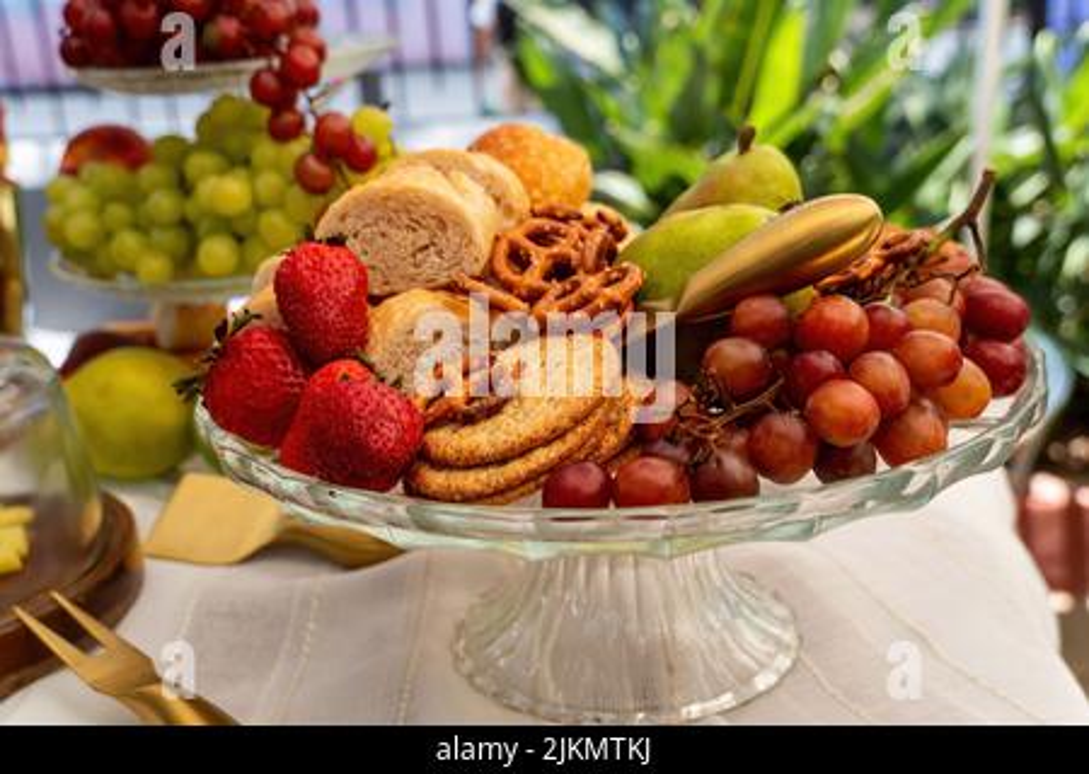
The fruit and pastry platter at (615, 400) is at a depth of 26.0 inches.
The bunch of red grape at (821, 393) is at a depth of 25.7 inches.
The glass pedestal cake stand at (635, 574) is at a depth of 30.0 inches.
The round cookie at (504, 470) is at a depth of 25.6 inches.
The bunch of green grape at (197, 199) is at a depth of 35.4 inches.
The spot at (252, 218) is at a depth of 35.3 inches.
